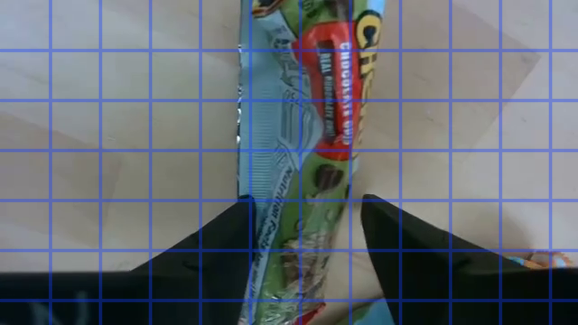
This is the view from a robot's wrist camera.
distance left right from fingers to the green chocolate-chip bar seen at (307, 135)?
left by 5 mm
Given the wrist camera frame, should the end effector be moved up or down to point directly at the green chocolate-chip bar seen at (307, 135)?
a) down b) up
b)
